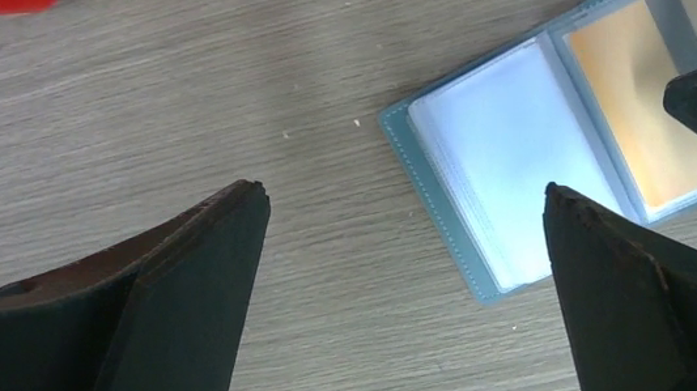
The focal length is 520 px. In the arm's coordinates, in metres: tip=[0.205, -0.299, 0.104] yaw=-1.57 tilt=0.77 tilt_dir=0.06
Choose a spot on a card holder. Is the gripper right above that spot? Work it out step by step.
Card holder: at (562, 106)
Spot straight below the gripper: (414, 155)
Offset right in the picture ≈ 0.064 m
Offset up in the picture ≈ 0.023 m
Picture right, in the arm's axes = (cos(yaw), sin(yaw)) = (cos(-1.57), sin(-1.57)) = (0.001, -1.000)
Picture up, in the arm's axes = (-sin(yaw), cos(yaw)) = (1.000, 0.001)
Move = offset right * picture right + offset up * picture up = 0.064 * (0.001, -1.000) + 0.023 * (1.000, 0.001) = (0.023, -0.064) m
Goal = tip + move = (0.205, -0.299) + (0.023, -0.064) = (0.228, -0.363) m
Length of the move = sqrt(0.023^2 + (-0.064)^2) = 0.068 m
Lined up (within 0.02 m)? 0.068 >= 0.02, so no
